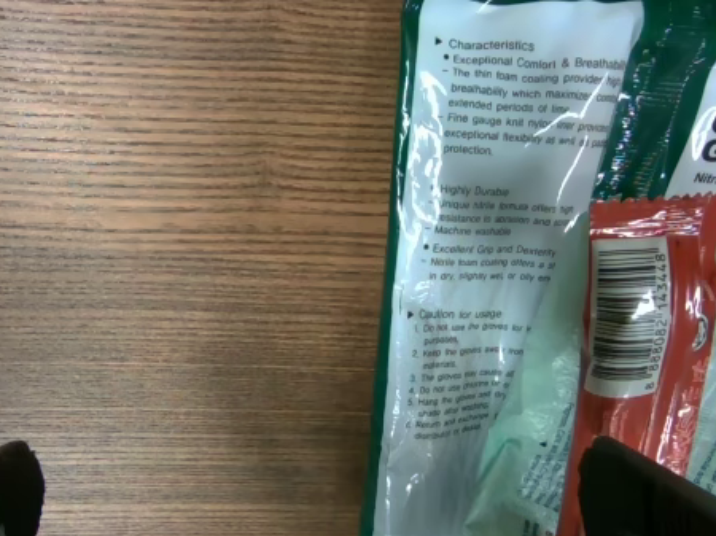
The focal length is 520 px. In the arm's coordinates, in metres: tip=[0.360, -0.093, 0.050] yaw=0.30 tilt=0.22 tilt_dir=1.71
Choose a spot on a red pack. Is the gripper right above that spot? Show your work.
Red pack: pixel (654, 272)
Where the gripper would land: (302, 353)
Offset right in the image ≈ 0.067 m
Offset up in the image ≈ 0.036 m
Image right, in the arm's axes = (cos(yaw), sin(yaw)) = (cos(0.30), sin(0.30)) = (0.955, 0.296)
Image up, in the arm's axes = (-sin(yaw), cos(yaw)) = (-0.296, 0.955)
Move = offset right × image right + offset up × image up = 0.067 × (0.955, 0.296) + 0.036 × (-0.296, 0.955) = (0.053, 0.054) m
Target = tip + move = (0.360, -0.093) + (0.053, 0.054) = (0.413, -0.039) m
Distance to move = √(0.053² + 0.054²) = 0.076 m
Lined up (within 0.02 m)? 0.076 ≥ 0.02, so no
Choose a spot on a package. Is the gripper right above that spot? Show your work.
Package: pixel (509, 85)
Where the gripper would land: (302, 353)
Offset right in the image ≈ 0.049 m
Offset up in the image ≈ 0.075 m
Image right, in the arm's axes = (cos(yaw), sin(yaw)) = (cos(0.30), sin(0.30)) = (0.955, 0.296)
Image up, in the arm's axes = (-sin(yaw), cos(yaw)) = (-0.296, 0.955)
Move = offset right × image right + offset up × image up = 0.049 × (0.955, 0.296) + 0.075 × (-0.296, 0.955) = (0.025, 0.086) m
Target = tip + move = (0.360, -0.093) + (0.025, 0.086) = (0.385, -0.007) m
Distance to move = √(0.025² + 0.086²) = 0.090 m
Lined up (within 0.02 m)? 0.090 ≥ 0.02, so no
